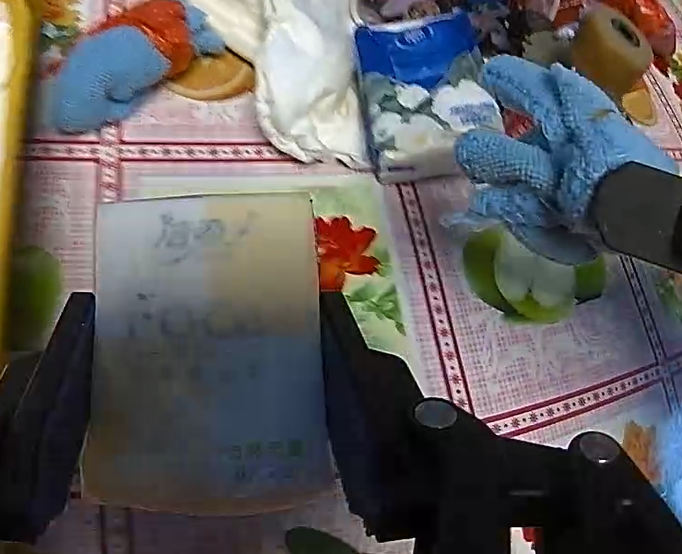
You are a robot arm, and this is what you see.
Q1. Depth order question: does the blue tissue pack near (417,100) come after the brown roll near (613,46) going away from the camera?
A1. yes

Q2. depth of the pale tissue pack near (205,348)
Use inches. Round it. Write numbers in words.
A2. four inches

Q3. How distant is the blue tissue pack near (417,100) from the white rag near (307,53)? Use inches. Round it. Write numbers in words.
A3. two inches

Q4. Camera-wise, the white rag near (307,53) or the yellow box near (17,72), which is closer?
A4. the yellow box

